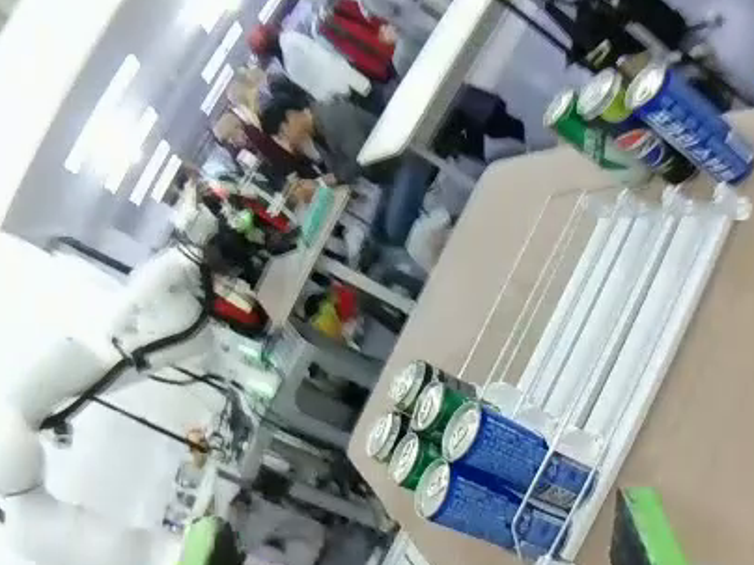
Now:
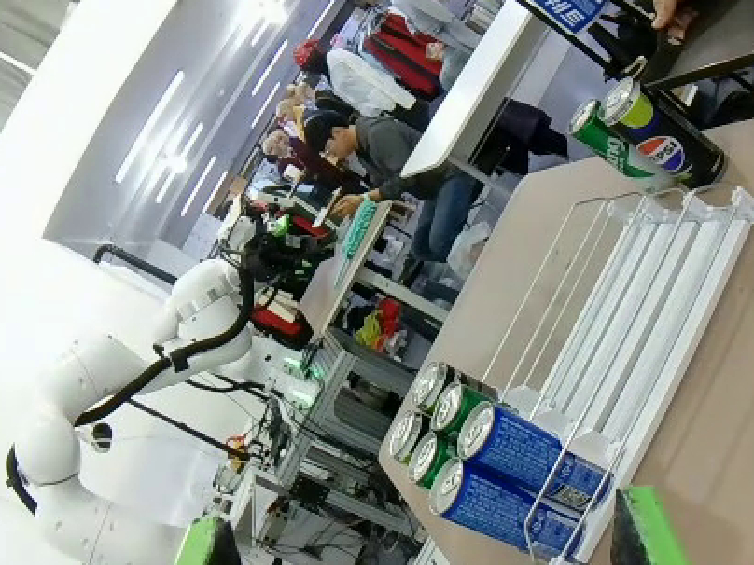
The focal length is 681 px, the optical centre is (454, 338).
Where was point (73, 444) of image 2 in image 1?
[39, 449]
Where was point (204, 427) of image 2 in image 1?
[163, 421]
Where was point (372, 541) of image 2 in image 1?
[335, 532]
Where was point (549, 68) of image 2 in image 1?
[505, 51]
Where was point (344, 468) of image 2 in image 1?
[305, 459]
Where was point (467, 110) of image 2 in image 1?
[428, 96]
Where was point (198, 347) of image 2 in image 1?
[159, 344]
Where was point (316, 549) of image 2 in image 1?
[279, 541]
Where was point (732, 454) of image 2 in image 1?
[721, 452]
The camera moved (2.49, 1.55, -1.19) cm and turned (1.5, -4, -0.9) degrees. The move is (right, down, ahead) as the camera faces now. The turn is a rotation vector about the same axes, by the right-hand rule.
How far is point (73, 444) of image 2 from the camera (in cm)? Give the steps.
Match in image 1: (39, 449)
Lens distortion: too large to triangulate
Estimated depth: about 91.9 cm
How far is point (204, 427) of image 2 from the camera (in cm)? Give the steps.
Match in image 1: (163, 421)
Lens distortion: too large to triangulate
Estimated depth: about 319.2 cm
